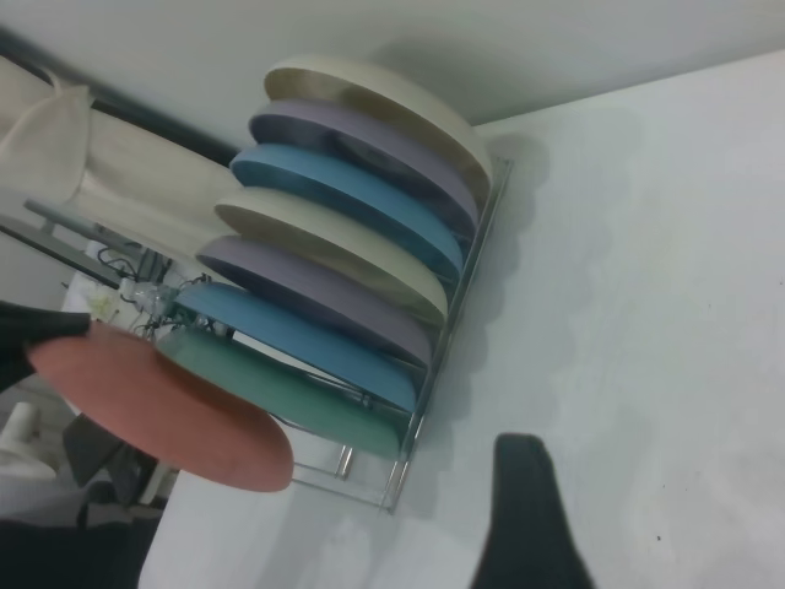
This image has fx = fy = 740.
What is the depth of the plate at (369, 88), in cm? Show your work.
True span ≈ 16.5 cm
Opposite edges: (285, 61), (491, 167)
Span in pixels = √((491 - 285)² + (167 - 61)²) = 232 px
Distance from the camera = focal length × true span / span in pixels = 740 × 16.5 / 232 = 52.6 cm
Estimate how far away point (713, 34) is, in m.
0.453
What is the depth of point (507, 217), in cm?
58.7
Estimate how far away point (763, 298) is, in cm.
38.1
